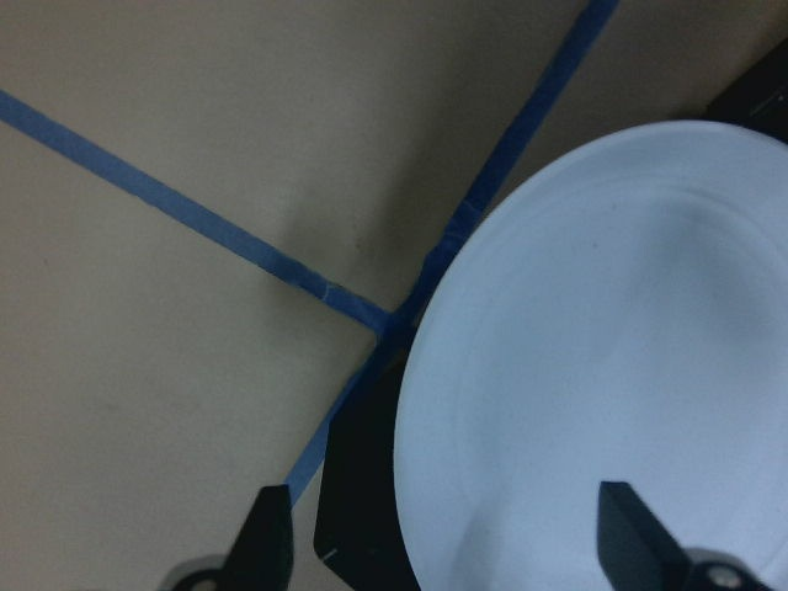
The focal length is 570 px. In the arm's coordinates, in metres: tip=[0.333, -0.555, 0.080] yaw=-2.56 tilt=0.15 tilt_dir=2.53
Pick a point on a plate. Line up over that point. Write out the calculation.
Plate: pixel (616, 368)
Spot straight below the gripper: (432, 457)
Gap right in the picture ≈ 0.072 m
Gap up in the picture ≈ 0.016 m
Picture right, in the arm's axes = (cos(yaw), sin(yaw)) = (cos(-2.56), sin(-2.56)) = (-0.836, -0.549)
Picture up, in the arm's axes = (-sin(yaw), cos(yaw)) = (0.549, -0.836)
Move = gap right × picture right + gap up × picture up = 0.072 × (-0.836, -0.549) + 0.016 × (0.549, -0.836) = (-0.051, -0.053) m
Goal = tip + move = (0.333, -0.555) + (-0.051, -0.053) = (0.282, -0.608) m
Length of the move = √((-0.051)² + (-0.053)²) = 0.074 m
Lined up before the move (within 0.02 m)? 0.074 ≥ 0.02, so no
